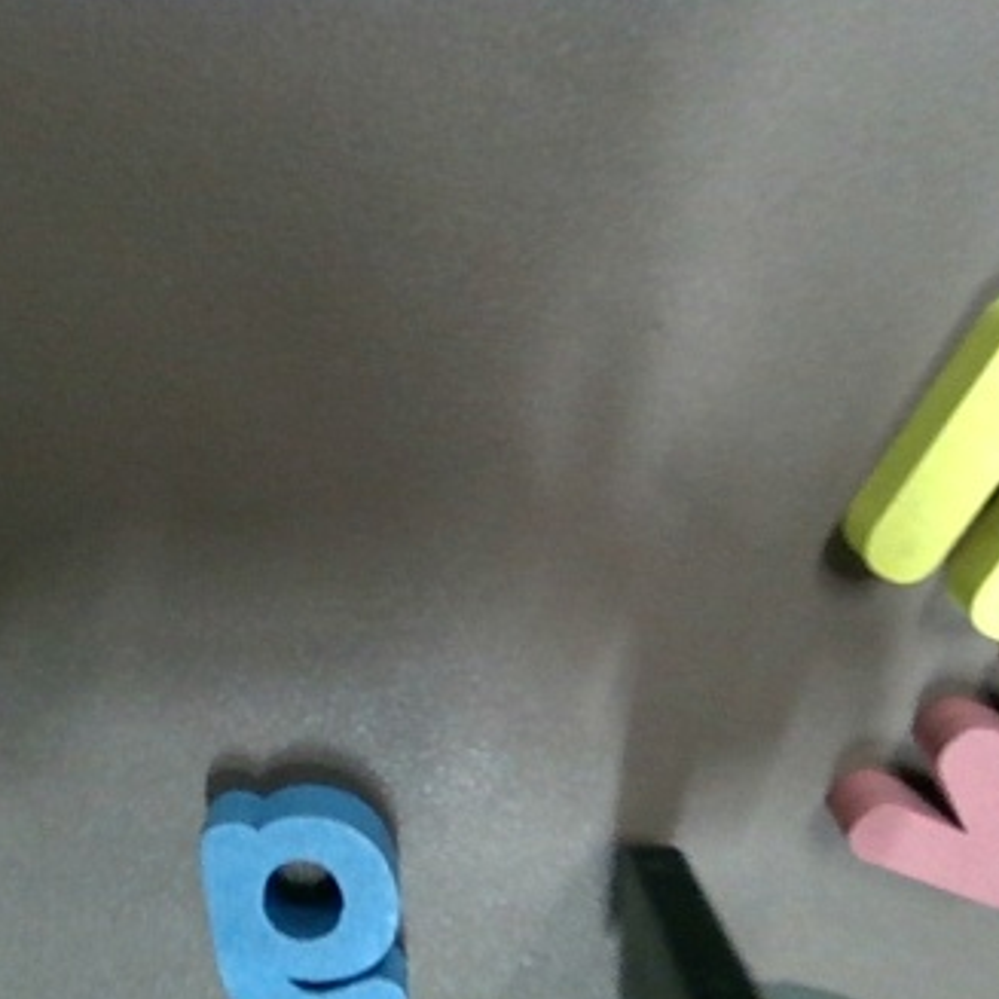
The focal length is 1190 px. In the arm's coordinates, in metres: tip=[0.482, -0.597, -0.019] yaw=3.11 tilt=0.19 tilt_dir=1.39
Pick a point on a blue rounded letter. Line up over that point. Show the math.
Blue rounded letter: at (300, 911)
Spot straight below the gripper: (295, 909)
Offset right in the image ~ 0.003 m
Offset up in the image ~ 0.010 m
Image right, in the arm's axes = (cos(yaw), sin(yaw)) = (cos(3.11), sin(3.11)) = (-1.000, 0.032)
Image up, in the arm's axes = (-sin(yaw), cos(yaw)) = (-0.032, -1.000)
Move = offset right * image right + offset up * image up = 0.003 * (-1.000, 0.032) + 0.010 * (-0.032, -1.000) = (-0.003, -0.010) m
Goal = tip + move = (0.482, -0.597) + (-0.003, -0.010) = (0.479, -0.607) m
Length of the move = sqrt((-0.003)**2 + (-0.010)**2) = 0.010 m
Lined up already (within 0.02 m)? 0.010 < 0.02, so yes
